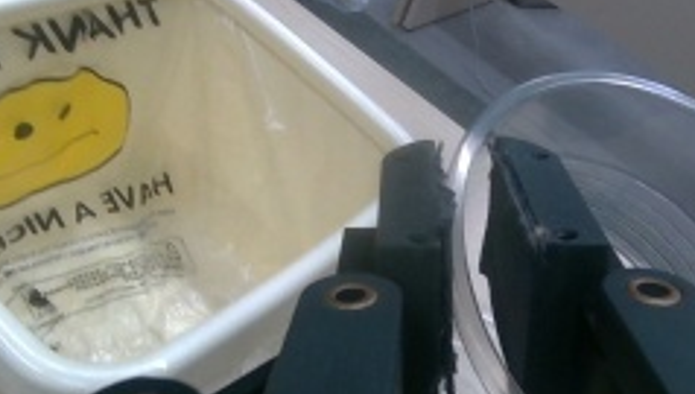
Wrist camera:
Measured from the camera, the surface at (185, 223) is 36.2 cm away.
The real-world distance between the surface at (535, 194) and the surface at (106, 173) is approximately 28.4 cm.
The z-distance from the camera to the surface at (357, 202) is 27.8 cm.
Measured from the camera, the surface at (608, 322) is 6.7 cm away.
Between the surface at (535, 194) and the surface at (468, 103), the nearer to the camera turns out to be the surface at (535, 194).
The surface at (106, 173) lies at roughly 32.9 cm from the camera.
As the crow flies, the surface at (416, 342) to the surface at (608, 322) is 2.4 cm.
The distance between the camera and the surface at (416, 342) comes out to 7.9 cm.
